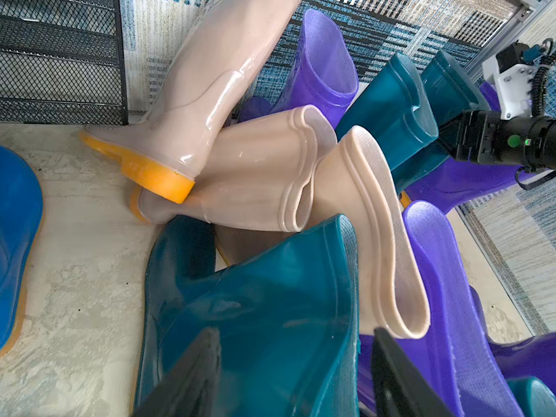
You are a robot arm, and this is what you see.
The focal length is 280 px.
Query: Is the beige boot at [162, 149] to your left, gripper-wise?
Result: yes
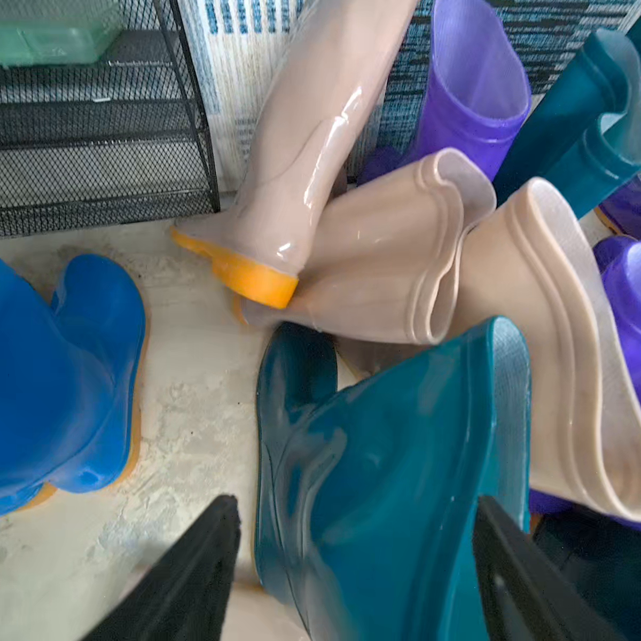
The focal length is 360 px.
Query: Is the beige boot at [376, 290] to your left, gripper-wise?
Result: no
